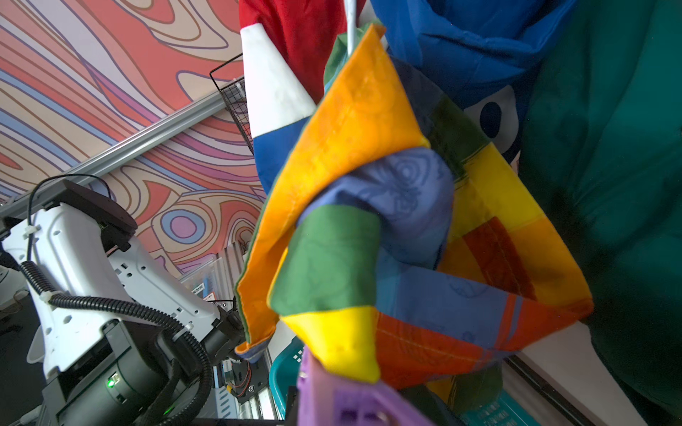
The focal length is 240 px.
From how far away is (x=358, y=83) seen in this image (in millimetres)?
69

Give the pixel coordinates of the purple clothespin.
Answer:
[343,400]

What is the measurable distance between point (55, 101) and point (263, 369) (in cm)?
60.2

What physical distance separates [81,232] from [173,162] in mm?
336

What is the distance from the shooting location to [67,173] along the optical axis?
47.6 centimetres

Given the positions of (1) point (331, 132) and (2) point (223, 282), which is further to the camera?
(2) point (223, 282)

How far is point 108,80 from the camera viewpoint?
432 millimetres

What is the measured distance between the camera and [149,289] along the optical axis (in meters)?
0.380

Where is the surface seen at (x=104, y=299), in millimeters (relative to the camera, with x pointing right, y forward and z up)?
(-198, 210, -71)

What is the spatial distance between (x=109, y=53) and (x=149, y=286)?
0.382 metres

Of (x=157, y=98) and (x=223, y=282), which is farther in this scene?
(x=223, y=282)

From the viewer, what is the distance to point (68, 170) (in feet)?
1.565

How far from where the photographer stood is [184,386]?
0.254ft

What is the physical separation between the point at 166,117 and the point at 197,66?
119 millimetres

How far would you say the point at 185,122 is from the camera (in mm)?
508

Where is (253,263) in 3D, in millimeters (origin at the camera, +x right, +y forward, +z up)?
(-31, 97, -19)

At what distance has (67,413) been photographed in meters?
0.158

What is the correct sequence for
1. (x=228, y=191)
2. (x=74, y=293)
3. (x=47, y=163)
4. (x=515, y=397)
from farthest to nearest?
(x=228, y=191), (x=47, y=163), (x=74, y=293), (x=515, y=397)
